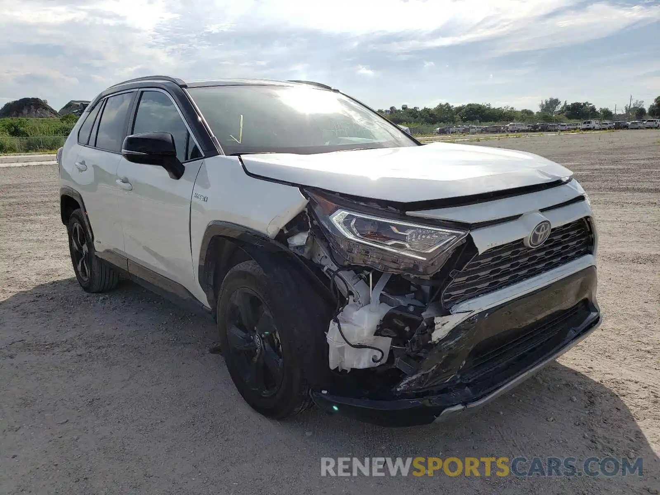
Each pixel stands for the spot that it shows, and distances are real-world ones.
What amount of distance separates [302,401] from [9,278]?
4.61m

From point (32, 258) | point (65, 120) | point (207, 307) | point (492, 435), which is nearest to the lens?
point (492, 435)

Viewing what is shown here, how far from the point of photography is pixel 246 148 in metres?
3.17

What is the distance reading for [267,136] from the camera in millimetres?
3336

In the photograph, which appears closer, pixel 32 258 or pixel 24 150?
pixel 32 258

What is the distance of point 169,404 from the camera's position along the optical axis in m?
3.16

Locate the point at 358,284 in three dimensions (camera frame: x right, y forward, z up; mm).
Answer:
(126, 2316, -165)

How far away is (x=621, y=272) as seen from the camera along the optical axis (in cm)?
513

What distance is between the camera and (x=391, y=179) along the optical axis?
237cm

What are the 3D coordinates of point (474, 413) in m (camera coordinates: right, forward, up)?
(0.66, 2.39, -0.75)

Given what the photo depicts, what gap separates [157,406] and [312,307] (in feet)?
4.37

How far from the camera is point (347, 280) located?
7.68 ft

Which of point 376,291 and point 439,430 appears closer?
point 376,291

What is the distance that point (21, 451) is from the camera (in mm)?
2732

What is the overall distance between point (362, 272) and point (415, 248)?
10.9 inches

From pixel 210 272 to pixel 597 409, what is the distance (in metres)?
2.33

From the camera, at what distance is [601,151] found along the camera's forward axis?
23.4 metres

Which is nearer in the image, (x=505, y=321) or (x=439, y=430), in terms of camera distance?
(x=505, y=321)

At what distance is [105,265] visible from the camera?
4.79m

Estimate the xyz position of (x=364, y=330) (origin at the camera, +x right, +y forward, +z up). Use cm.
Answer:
(15, 224, -35)

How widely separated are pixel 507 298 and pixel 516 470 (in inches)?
33.1

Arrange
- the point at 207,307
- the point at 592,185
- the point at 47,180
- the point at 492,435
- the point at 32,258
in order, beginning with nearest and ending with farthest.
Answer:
1. the point at 492,435
2. the point at 207,307
3. the point at 32,258
4. the point at 592,185
5. the point at 47,180

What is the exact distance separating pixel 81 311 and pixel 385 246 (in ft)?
11.9
